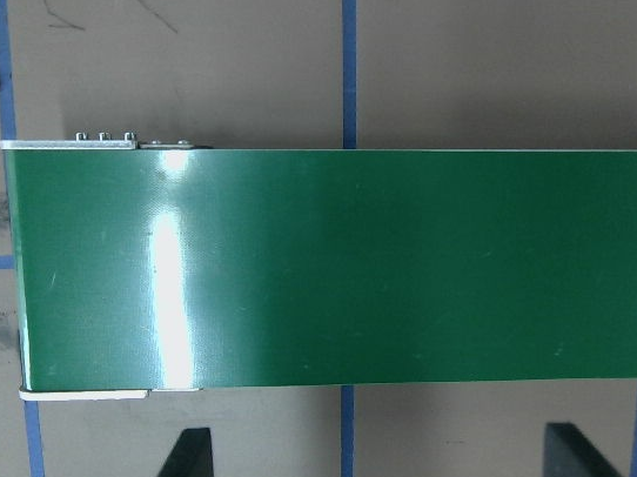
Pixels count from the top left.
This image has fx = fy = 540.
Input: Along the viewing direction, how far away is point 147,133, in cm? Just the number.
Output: 39.6
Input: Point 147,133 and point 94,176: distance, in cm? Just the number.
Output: 7.6
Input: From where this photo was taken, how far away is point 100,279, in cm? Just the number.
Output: 34.1
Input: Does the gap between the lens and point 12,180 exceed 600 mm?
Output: No.
